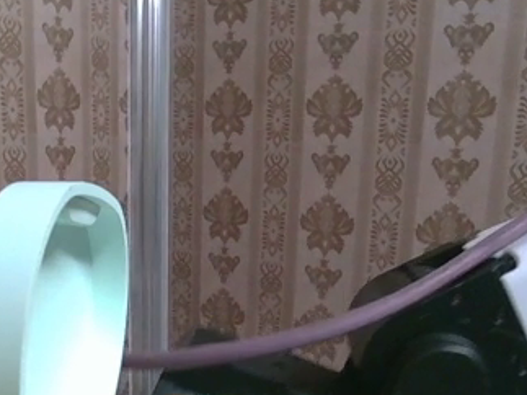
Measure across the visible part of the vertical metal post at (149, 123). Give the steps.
True size: about 5.5 cm
Edges: (129, 123), (170, 124)
Size in the image = sqrt((170 - 129)^2 + (124 - 123)^2) = 41 px
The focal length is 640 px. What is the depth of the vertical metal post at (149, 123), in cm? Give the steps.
Depth = focal length * true size / size in the image = 640 * 5.5 / 41 = 85.9 cm
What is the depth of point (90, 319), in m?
0.11
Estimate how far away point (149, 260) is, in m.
0.89
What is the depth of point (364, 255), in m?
0.74
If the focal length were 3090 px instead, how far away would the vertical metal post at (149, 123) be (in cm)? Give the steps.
Depth = focal length * true size / size in the image = 3090 * 5.5 / 41 = 414.5 cm
